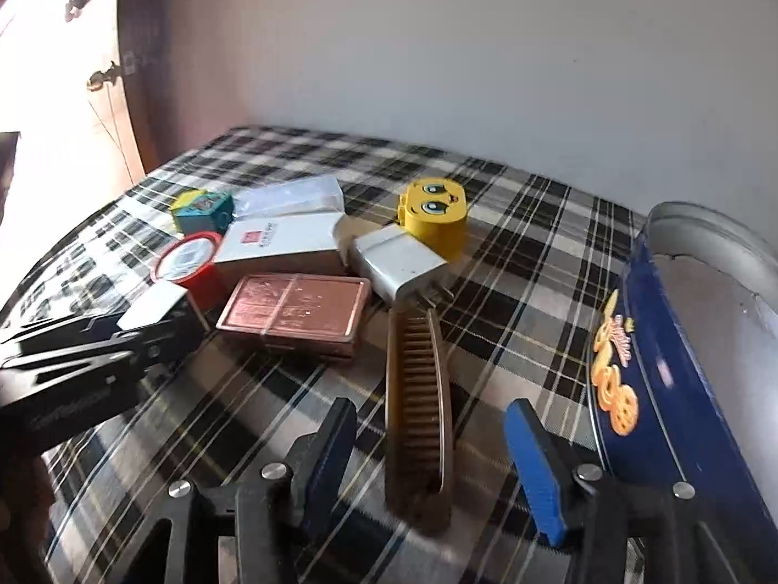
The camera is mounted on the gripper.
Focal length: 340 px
Is the measured width of the brown folding comb below 0.01 meters? Write 1 for yes and 0 for no. -> 0
In camera-relative terms, what left/right, up/down and forward/back movement carries the brown compact near (311, 313) to the position of the brown folding comb near (418, 382)? Answer in m. Roughly is fine. Use signs: + is left and up and forward. -> (-0.05, -0.03, -0.02)
